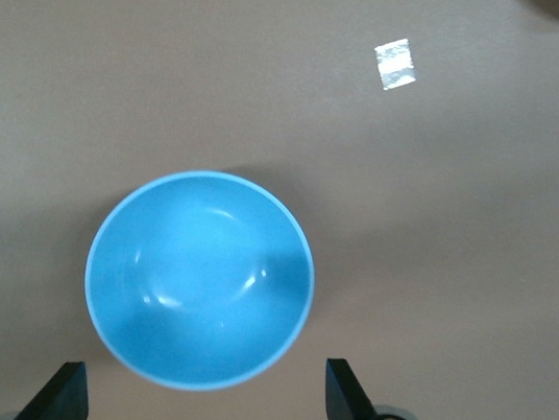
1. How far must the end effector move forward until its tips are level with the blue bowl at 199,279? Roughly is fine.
12cm
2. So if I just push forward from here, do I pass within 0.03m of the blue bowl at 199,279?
yes
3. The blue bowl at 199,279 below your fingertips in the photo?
no
